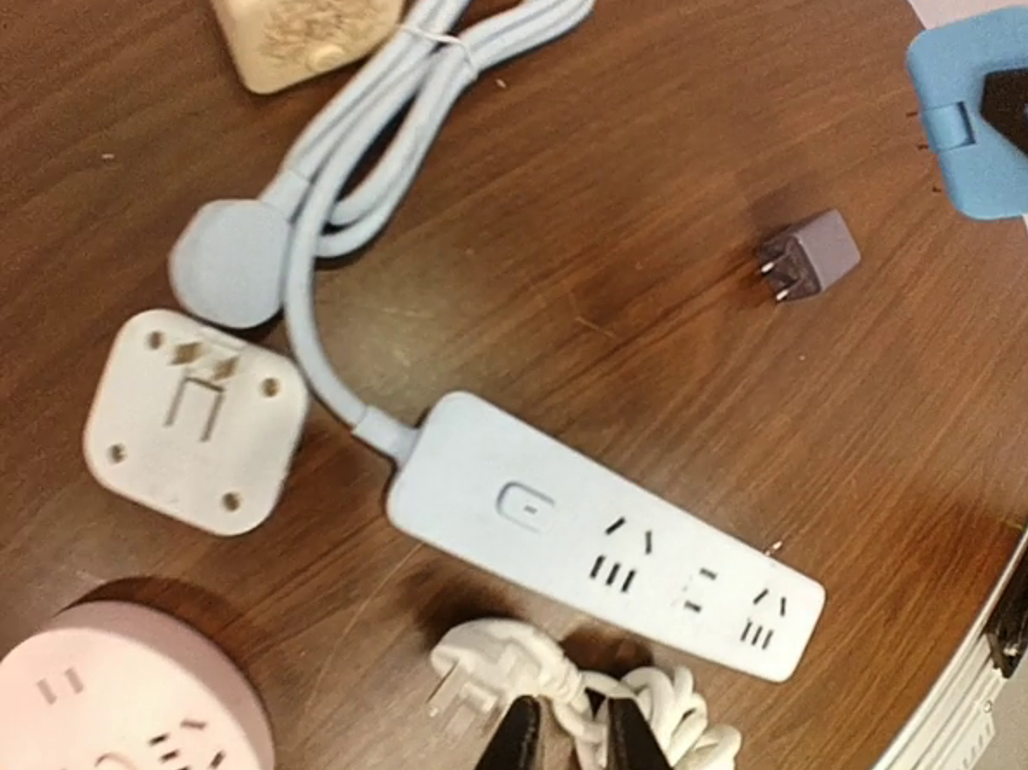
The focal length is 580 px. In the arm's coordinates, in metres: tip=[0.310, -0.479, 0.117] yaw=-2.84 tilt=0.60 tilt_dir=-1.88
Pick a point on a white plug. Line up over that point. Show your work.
White plug: at (286, 35)
Where the gripper would land: (460, 590)
Gap right in the picture ~ -0.070 m
Gap up in the picture ~ 0.173 m
Picture right, in the arm's axes = (cos(yaw), sin(yaw)) = (cos(-2.84), sin(-2.84)) = (-0.955, -0.297)
Picture up, in the arm's axes = (-sin(yaw), cos(yaw)) = (0.297, -0.955)
Move = gap right * picture right + gap up * picture up = -0.070 * (-0.955, -0.297) + 0.173 * (0.297, -0.955) = (0.118, -0.144) m
New position = tip + move = (0.310, -0.479) + (0.118, -0.144) = (0.428, -0.623) m
Distance to move = sqrt(0.118**2 + (-0.144)**2) = 0.186 m
Already lined up (within 0.02 m)? 0.186 >= 0.02, so no
